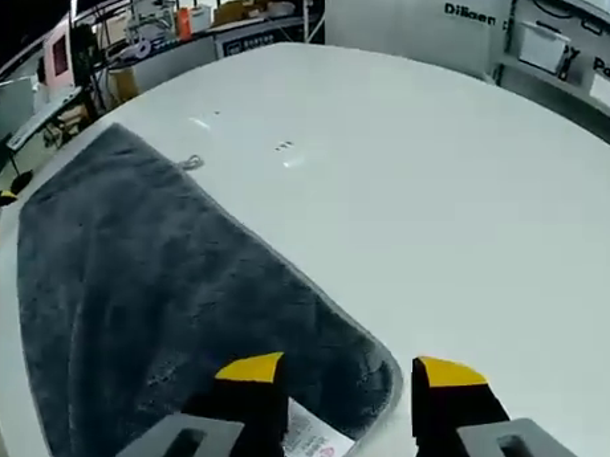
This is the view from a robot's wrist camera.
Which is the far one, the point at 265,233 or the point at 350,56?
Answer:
The point at 350,56
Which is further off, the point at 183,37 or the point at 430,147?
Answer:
The point at 183,37
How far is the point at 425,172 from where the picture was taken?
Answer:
29.4 centimetres
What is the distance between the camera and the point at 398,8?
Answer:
174.8 centimetres
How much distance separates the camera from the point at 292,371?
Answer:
15.7 centimetres
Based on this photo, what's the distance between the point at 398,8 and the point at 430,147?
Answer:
235.6 centimetres
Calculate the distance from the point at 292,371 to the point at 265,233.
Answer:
13.0 centimetres
